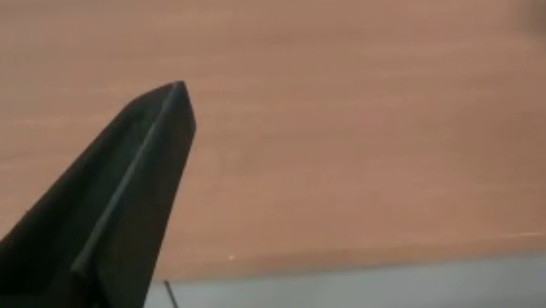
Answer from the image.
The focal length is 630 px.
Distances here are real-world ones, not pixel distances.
So how far is point (281, 76) from point (435, 297)? Tell me briefly.
=> Roughly 9.0in.
From the camera's point of view, which is nearer: point (241, 106) or point (516, 162)? Tell me briefly.
=> It looks like point (516, 162) is nearer.
How far does point (535, 282) sit from point (241, 106)? Tell me briefly.
=> I'd say 10.2in.
What's the range from the camera to point (281, 76)? Tell me briefly.
=> It's roughly 21.0in from the lens.
